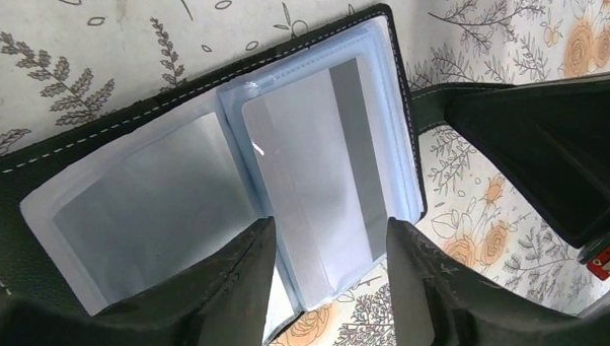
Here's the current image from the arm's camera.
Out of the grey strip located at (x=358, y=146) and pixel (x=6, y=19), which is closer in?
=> pixel (x=6, y=19)
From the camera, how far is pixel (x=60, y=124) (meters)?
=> approximately 0.122 m
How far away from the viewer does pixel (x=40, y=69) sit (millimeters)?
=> approximately 116 mm
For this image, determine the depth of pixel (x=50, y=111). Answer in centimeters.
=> approximately 12.0 cm
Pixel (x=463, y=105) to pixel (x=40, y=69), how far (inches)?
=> approximately 6.3 in
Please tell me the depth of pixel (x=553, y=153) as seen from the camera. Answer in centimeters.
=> approximately 16.6 cm
